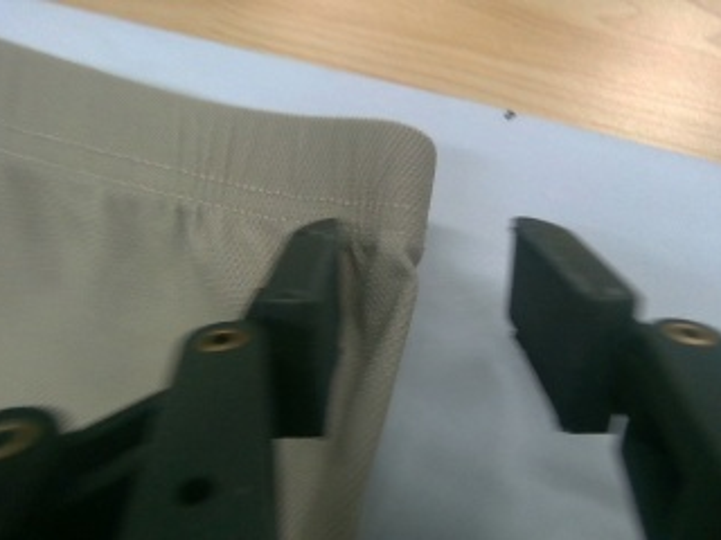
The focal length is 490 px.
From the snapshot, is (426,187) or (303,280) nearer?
(303,280)

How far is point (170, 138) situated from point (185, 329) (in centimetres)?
6.2

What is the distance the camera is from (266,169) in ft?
0.434

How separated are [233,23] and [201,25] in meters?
0.014

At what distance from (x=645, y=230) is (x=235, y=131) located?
113 millimetres

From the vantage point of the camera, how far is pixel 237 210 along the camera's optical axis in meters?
0.131

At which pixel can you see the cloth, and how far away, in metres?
(140, 226), 0.135 metres

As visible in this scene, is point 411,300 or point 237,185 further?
point 237,185

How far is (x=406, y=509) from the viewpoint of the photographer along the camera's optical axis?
0.322ft

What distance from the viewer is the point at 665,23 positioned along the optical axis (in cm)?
17.7

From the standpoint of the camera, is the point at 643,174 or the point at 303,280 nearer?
the point at 303,280

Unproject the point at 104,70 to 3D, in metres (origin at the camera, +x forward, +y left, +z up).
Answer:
(0.171, 0.086, 0.068)

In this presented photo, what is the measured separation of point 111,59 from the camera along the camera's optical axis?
6.81 inches

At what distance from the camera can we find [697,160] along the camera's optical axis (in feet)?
0.416

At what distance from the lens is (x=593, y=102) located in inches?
6.49

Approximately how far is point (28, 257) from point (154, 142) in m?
0.045

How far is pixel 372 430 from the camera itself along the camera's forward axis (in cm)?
9.6

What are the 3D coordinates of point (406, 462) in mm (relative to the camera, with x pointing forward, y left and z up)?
(102, -10, -41)
